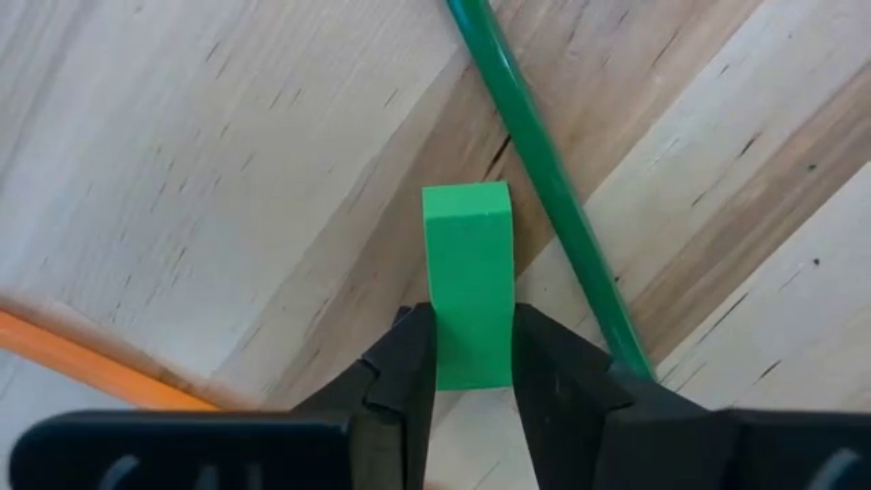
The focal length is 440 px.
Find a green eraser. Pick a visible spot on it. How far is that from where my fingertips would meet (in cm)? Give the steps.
Where the fingertips would meet: pixel (479, 326), depth ≈ 11.0 cm
Green eraser: pixel (467, 210), depth ≈ 9.2 cm
Forward = object depth - fingertip depth = 9.2 - 11.0 = -1.8 cm
Right of the fingertips ≈ -0.4 cm
Down from the fingertips ≈ -2.7 cm
Total distance = √(forward² + right² + down²) = √((-1.8)² + (-0.4)² + (-2.7)²) = 3.3 cm
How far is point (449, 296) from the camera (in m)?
0.098
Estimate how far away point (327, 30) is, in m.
0.090
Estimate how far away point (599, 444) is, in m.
0.061
